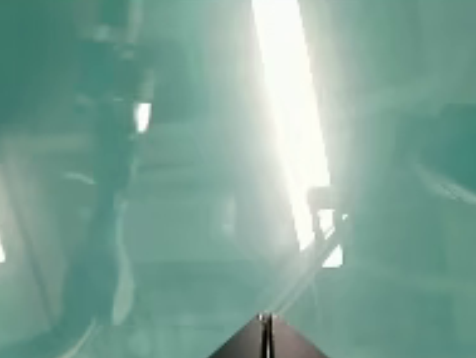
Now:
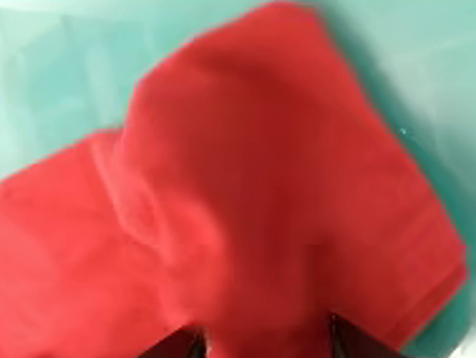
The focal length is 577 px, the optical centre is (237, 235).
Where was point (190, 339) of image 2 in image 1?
on the gripper
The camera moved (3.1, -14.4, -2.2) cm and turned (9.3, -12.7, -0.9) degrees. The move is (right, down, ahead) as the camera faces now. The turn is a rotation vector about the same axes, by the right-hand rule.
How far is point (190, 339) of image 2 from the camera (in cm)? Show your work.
Match in image 1: it moves with the camera, so can't triangulate
Depth by eye ≈ 14.7 cm
